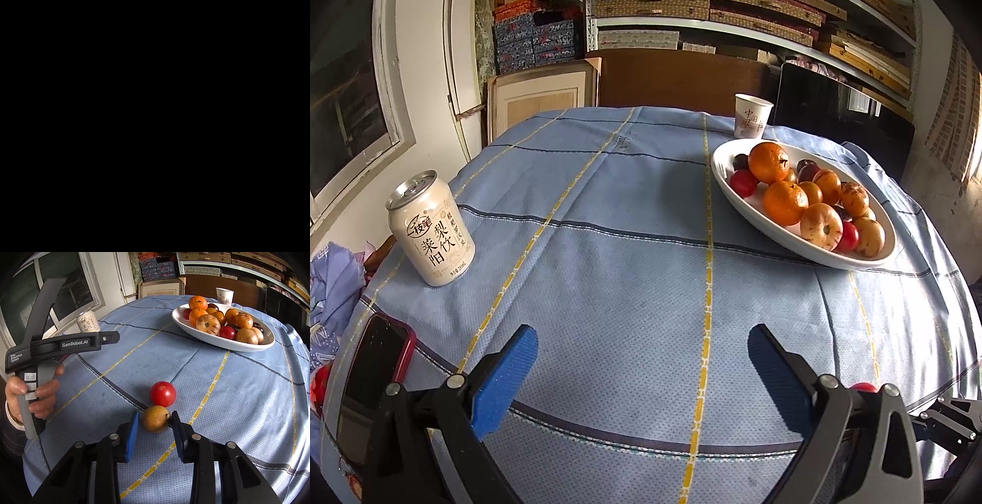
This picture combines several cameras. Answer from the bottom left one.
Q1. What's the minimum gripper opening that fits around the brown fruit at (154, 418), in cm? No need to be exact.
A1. 3 centimeters

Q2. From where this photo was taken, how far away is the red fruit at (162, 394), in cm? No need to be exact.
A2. 12 centimeters

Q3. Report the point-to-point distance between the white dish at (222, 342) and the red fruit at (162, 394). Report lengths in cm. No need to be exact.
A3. 13 centimeters

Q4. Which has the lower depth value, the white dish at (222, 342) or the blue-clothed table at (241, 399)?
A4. The blue-clothed table

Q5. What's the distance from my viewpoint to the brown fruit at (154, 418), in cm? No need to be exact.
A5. 11 centimeters

